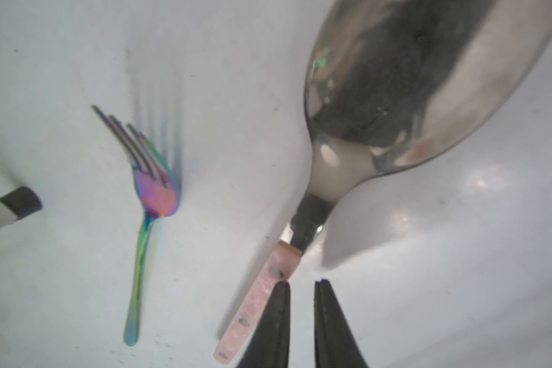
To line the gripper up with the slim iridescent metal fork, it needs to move 0.07 m to the left.
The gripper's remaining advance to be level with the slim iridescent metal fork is 0.03 m.
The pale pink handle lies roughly 0.02 m from the fingertips.
